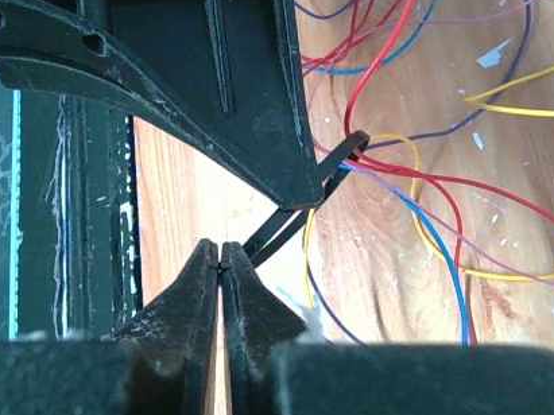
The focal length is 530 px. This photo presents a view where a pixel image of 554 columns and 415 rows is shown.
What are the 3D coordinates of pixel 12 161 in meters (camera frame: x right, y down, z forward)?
(-0.223, -0.039, 0.421)

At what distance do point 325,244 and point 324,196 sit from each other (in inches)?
5.00

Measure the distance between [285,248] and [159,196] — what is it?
3.88 inches

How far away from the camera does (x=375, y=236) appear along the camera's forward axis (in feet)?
0.902

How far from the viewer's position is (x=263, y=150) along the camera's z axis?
159mm

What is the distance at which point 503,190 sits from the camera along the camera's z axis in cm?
25.1

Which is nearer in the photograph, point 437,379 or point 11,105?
point 437,379

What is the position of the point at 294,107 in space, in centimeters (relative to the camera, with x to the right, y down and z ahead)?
(0.5, -3.1, 16.4)

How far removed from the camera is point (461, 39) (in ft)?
0.884

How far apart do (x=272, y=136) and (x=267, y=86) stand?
0.017 m

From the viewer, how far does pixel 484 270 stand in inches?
9.87

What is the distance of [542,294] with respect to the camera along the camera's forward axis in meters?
0.239

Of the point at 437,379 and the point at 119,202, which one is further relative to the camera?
the point at 119,202

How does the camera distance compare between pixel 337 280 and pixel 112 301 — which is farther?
pixel 112 301

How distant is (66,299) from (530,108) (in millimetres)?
315

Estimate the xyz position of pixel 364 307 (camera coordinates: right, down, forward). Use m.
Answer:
(0.043, 0.050, 0.272)

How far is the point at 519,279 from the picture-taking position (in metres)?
0.243

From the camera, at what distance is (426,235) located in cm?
26.4

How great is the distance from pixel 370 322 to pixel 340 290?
0.022 m

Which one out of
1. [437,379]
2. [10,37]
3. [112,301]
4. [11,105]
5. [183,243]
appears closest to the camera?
[437,379]

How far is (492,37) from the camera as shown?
0.263 metres

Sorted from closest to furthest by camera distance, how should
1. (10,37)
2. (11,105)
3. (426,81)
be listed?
(10,37) < (426,81) < (11,105)

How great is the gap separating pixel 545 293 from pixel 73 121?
0.332 metres
